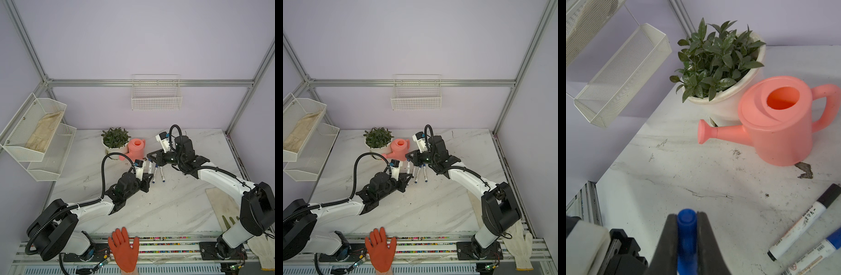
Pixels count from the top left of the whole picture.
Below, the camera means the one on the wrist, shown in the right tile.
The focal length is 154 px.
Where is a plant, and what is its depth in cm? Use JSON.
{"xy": [718, 59], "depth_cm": 24.4}
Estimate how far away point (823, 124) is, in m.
0.252
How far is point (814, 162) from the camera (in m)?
0.258
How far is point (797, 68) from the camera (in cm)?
36.2
